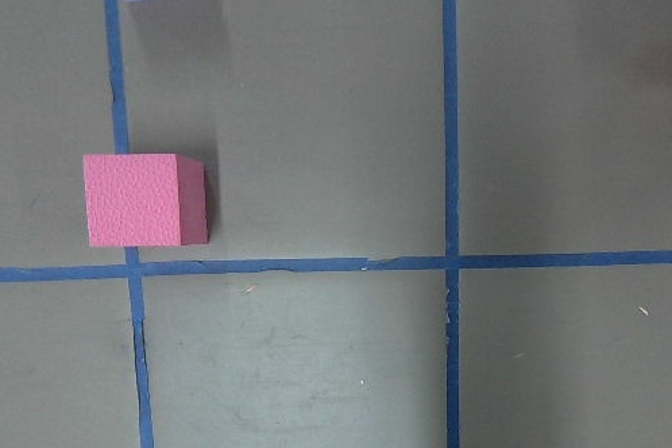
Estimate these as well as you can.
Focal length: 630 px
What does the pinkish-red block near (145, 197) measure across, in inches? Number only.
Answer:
3.0
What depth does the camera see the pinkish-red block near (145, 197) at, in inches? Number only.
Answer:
16.1
